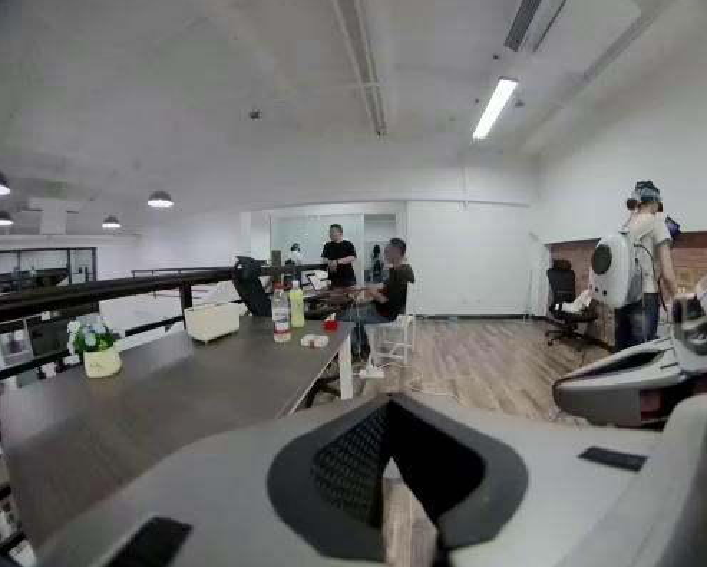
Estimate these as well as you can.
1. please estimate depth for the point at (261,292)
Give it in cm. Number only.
148.2
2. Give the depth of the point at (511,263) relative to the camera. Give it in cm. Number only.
305.0
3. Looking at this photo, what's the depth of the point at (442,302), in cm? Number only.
340.1
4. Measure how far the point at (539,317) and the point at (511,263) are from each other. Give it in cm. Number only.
113.2
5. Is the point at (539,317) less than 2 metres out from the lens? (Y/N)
N.
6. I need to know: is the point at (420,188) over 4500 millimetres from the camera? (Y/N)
N.
